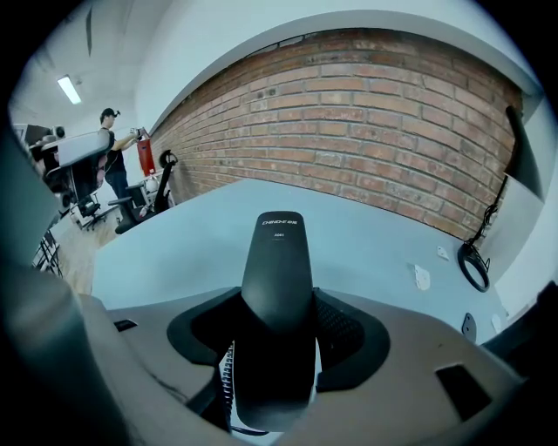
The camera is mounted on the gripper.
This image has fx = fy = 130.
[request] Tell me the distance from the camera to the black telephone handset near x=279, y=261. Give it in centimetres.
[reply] approx. 10.5 cm
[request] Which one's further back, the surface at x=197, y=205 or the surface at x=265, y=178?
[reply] the surface at x=265, y=178
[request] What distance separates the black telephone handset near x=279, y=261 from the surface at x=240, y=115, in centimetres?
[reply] approx. 82.1 cm
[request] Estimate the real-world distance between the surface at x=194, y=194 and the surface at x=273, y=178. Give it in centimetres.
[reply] approx. 118.6 cm
